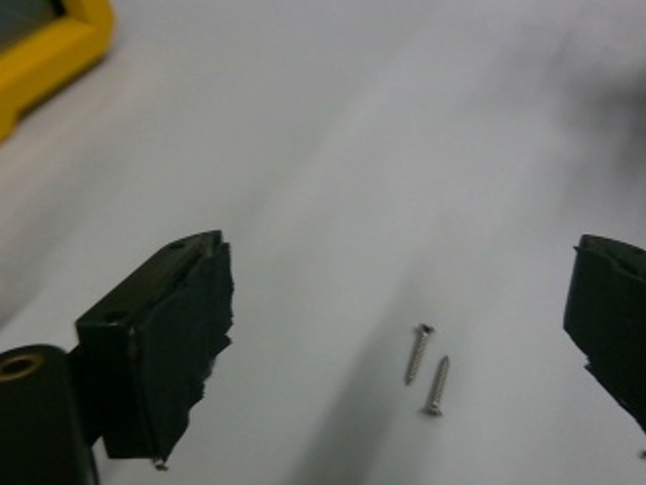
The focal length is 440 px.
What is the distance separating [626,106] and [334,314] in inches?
9.30

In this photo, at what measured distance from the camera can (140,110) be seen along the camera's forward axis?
0.233 metres

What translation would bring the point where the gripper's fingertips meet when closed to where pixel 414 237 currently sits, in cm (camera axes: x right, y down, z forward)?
(2.5, -1.0, 9.2)

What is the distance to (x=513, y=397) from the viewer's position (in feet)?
0.555

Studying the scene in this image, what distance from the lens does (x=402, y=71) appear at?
0.265 metres

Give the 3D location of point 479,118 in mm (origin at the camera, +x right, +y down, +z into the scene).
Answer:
(92, -73, 250)

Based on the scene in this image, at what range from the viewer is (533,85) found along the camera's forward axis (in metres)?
0.268

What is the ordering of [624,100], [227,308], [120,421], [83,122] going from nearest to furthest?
1. [120,421]
2. [227,308]
3. [83,122]
4. [624,100]

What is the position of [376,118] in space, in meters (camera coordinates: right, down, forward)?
(0.030, -0.069, 0.243)

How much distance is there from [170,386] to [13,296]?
0.138 meters

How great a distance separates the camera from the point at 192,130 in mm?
229

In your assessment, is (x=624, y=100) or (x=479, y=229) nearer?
(x=479, y=229)

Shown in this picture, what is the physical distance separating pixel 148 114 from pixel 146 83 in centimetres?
2.3

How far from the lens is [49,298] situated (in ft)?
0.585

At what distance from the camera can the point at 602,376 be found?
81 mm

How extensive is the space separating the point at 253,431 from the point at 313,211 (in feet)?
0.323

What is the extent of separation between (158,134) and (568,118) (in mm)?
234

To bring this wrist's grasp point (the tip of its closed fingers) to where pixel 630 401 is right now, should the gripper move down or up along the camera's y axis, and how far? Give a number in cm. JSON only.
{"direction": "down", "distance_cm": 2.1}

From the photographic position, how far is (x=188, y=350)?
3.22 inches

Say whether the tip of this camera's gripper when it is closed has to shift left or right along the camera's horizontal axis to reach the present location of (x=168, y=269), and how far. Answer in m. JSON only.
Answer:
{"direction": "left", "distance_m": 0.047}

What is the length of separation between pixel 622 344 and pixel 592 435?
11.6cm

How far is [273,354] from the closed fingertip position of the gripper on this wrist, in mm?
79

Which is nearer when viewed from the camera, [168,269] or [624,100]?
[168,269]

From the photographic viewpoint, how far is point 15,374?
0.066 m

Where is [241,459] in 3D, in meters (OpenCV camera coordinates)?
(-0.028, 0.075, 0.153)

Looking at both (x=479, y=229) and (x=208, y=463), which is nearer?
(x=208, y=463)

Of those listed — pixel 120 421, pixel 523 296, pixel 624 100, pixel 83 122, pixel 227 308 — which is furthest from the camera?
pixel 624 100
